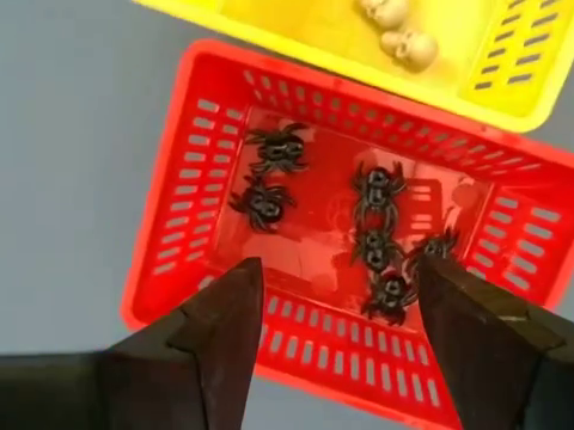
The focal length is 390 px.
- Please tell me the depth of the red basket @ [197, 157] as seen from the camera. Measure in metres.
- ~0.162 metres
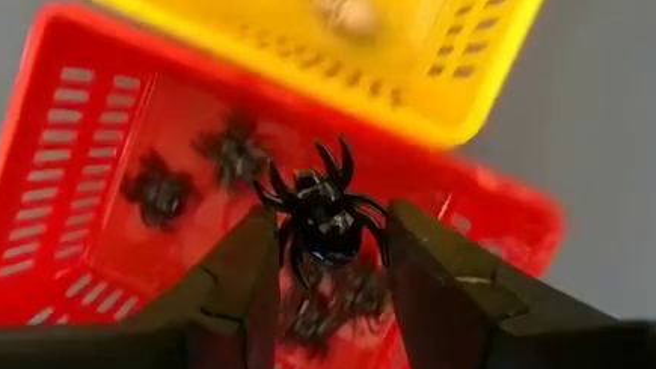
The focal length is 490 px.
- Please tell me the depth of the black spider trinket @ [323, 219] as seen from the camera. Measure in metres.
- ~0.103 metres
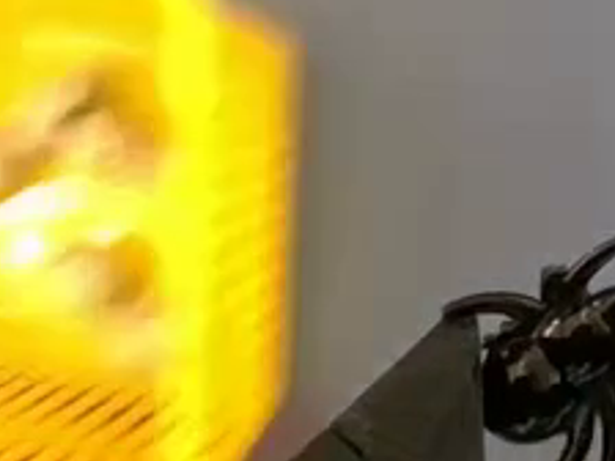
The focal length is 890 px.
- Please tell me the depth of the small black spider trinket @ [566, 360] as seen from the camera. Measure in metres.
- ~0.097 metres
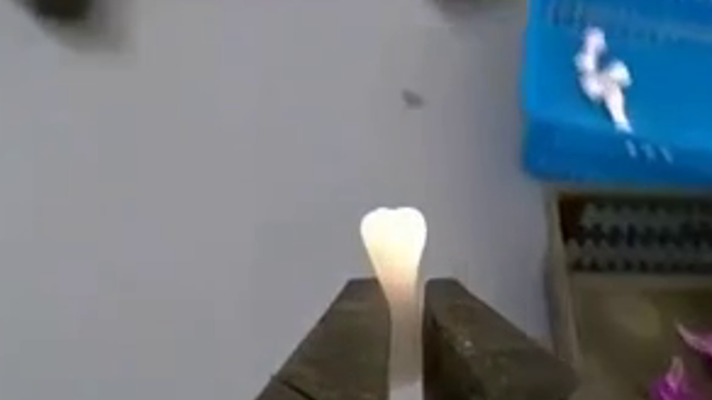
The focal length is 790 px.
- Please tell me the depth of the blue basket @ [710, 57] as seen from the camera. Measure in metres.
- ~0.404 metres
